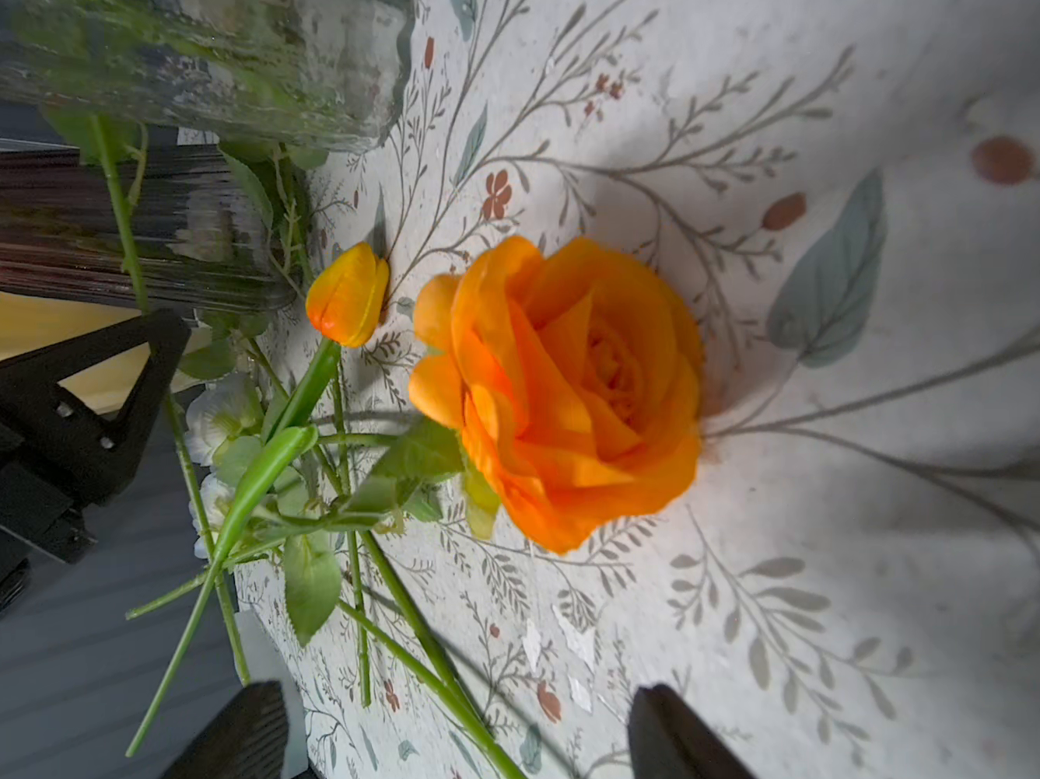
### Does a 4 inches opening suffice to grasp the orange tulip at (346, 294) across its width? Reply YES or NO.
YES

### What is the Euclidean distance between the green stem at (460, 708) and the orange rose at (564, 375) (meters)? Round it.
0.18 meters

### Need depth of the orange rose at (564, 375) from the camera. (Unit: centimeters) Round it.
11 centimeters

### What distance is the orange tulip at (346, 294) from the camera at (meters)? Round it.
0.24 meters

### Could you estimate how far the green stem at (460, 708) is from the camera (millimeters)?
230 millimeters

